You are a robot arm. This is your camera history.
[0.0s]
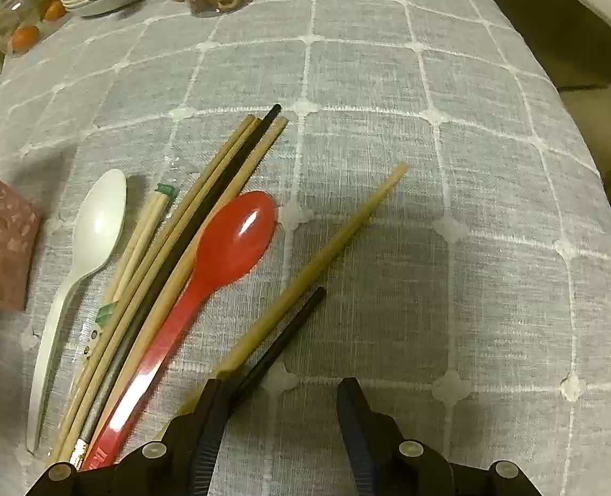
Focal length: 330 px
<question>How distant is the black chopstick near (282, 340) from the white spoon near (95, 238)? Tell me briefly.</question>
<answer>Around 10.1 cm.</answer>
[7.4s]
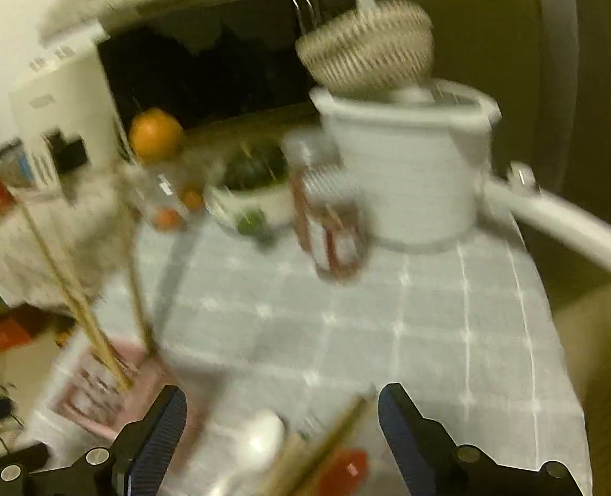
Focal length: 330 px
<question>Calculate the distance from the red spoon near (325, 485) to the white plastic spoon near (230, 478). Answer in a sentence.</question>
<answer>My estimate is 7.6 cm.</answer>
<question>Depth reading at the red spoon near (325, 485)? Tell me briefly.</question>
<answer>Depth: 19.5 cm.</answer>
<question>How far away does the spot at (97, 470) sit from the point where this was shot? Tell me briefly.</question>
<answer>5.6 cm or so.</answer>
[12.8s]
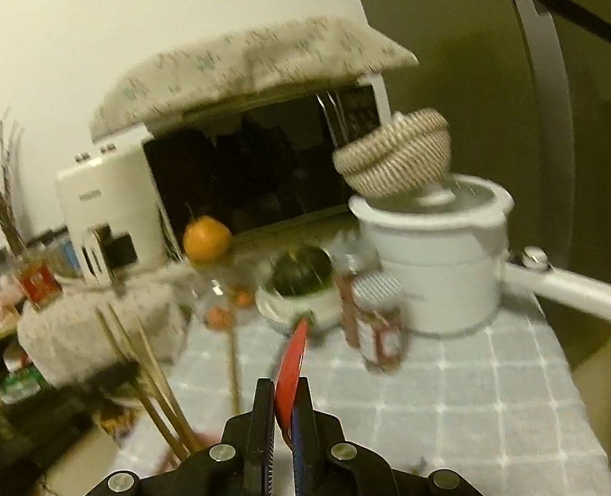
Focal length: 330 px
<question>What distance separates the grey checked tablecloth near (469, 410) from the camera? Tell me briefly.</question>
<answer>About 30.4 cm from the camera.</answer>
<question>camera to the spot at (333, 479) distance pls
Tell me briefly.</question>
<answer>Looks like 6.4 cm.</answer>
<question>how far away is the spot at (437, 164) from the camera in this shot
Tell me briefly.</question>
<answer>Maybe 39.4 cm.</answer>
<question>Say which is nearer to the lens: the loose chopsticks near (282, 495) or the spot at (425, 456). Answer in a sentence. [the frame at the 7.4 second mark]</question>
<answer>The spot at (425, 456) is closer to the camera.</answer>
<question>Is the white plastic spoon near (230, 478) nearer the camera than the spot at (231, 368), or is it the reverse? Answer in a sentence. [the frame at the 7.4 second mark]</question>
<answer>The white plastic spoon near (230, 478) is closer.</answer>
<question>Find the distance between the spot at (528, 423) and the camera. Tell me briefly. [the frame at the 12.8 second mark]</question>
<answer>Roughly 25.9 cm from the viewpoint.</answer>
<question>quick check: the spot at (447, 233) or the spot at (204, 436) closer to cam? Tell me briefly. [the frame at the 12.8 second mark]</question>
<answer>The spot at (204, 436).</answer>
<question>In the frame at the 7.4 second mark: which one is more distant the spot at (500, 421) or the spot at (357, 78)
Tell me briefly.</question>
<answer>Farther: the spot at (357, 78)</answer>
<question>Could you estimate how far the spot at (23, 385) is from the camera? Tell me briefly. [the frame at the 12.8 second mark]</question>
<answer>Somewhere near 59.9 cm.</answer>
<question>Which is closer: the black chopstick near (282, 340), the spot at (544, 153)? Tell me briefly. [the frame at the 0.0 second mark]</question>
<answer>Closer: the black chopstick near (282, 340)</answer>
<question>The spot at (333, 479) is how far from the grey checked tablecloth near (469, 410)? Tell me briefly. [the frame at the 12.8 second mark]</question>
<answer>Close to 32.4 cm.</answer>
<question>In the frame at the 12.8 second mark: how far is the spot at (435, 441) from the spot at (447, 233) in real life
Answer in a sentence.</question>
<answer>They're about 22.8 cm apart.</answer>
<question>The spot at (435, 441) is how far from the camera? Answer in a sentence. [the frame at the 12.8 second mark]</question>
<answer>It's about 28.1 cm away.</answer>
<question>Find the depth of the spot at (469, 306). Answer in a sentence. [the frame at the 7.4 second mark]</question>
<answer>I'd say 32.0 cm.</answer>
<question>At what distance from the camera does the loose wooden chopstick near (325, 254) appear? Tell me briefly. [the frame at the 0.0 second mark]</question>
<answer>13.7 cm, roughly.</answer>
